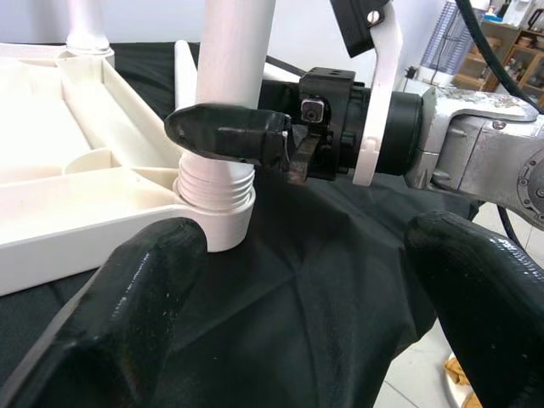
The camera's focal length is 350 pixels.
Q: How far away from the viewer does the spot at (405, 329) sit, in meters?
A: The camera sees the spot at (405, 329) at a depth of 0.198 m.
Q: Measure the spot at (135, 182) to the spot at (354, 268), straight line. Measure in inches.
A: A string stretched from the spot at (135, 182) to the spot at (354, 268) would measure 5.3 in.
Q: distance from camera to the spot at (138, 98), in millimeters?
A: From the lens, the spot at (138, 98) is about 299 mm away.
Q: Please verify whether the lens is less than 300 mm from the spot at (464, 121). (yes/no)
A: yes
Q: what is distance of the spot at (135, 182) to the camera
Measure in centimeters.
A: The spot at (135, 182) sits 18.9 cm from the camera.
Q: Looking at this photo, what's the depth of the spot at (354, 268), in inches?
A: Looking through the camera, the spot at (354, 268) is about 8.2 in away.
